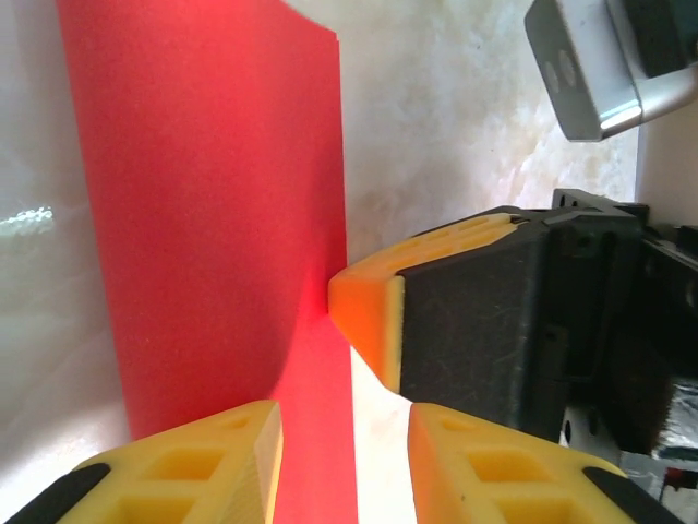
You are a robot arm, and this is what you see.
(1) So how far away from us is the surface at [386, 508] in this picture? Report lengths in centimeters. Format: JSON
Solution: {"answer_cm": 19.2}
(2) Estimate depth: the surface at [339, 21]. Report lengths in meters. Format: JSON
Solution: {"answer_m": 0.138}
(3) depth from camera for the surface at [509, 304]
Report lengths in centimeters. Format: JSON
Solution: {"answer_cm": 9.7}
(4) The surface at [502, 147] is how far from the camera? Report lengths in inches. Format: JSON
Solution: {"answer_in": 9.1}
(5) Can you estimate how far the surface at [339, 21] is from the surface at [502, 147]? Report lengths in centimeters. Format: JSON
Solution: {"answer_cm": 12.9}
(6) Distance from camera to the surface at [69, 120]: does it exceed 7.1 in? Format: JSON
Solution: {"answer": false}
